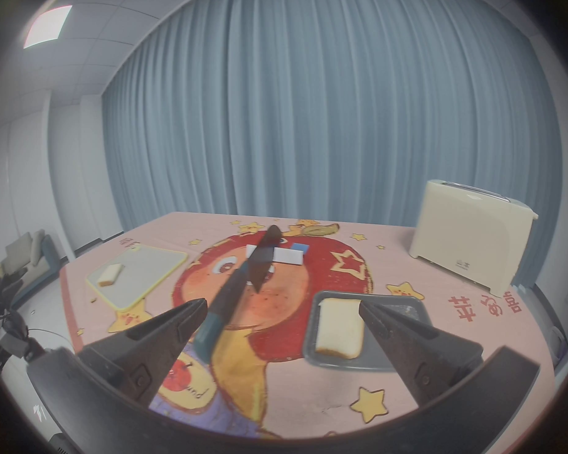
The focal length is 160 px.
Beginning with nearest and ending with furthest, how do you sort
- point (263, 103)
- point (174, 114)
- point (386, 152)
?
point (386, 152), point (263, 103), point (174, 114)

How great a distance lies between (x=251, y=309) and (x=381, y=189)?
3.070ft

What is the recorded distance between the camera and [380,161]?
2.537ft

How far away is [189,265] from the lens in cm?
30.7

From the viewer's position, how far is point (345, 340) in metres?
0.142

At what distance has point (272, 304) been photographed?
217 mm

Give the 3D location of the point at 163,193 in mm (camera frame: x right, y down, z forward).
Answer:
(-1299, -361, 1454)

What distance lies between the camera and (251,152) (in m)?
1.000

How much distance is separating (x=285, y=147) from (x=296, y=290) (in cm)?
90.7

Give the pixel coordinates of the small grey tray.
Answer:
[395, 307]

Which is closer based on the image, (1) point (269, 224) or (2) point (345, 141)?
(1) point (269, 224)

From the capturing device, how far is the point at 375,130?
0.715 meters

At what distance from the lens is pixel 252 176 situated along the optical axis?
1.068m

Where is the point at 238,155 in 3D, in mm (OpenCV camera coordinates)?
(-305, -480, 1001)

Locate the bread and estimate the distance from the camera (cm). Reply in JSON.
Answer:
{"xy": [339, 328], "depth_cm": 15.5}

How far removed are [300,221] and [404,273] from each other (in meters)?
0.338

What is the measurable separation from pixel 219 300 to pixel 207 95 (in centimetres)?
138.9

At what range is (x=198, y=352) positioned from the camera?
115mm

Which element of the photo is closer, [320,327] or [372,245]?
[320,327]
